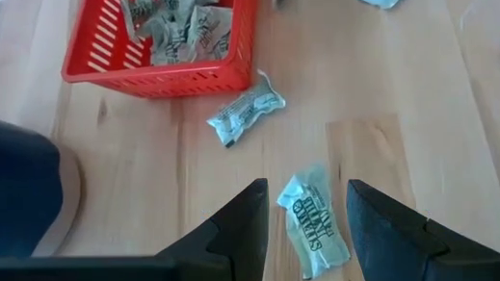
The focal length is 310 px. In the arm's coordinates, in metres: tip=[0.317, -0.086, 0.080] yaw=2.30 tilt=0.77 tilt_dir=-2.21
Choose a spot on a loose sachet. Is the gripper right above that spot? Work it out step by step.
Loose sachet: at (308, 222)
Spot straight below the gripper: (324, 221)
Offset right in the image ≈ -0.008 m
Offset up in the image ≈ 0.000 m
Image right, in the arm's axes = (cos(yaw), sin(yaw)) = (cos(2.30), sin(2.30)) = (-0.666, 0.746)
Image up, in the arm's axes = (-sin(yaw), cos(yaw)) = (-0.746, -0.666)
Move = offset right · image right + offset up · image up = -0.008 · (-0.666, 0.746) + 0.000 · (-0.746, -0.666) = (0.005, -0.006) m
Target = tip + move = (0.317, -0.086) + (0.005, -0.006) = (0.322, -0.092) m
Length of the move = √(0.005² + (-0.006)²) = 0.008 m
Lined up (within 0.02 m)? 0.008 < 0.02, so yes
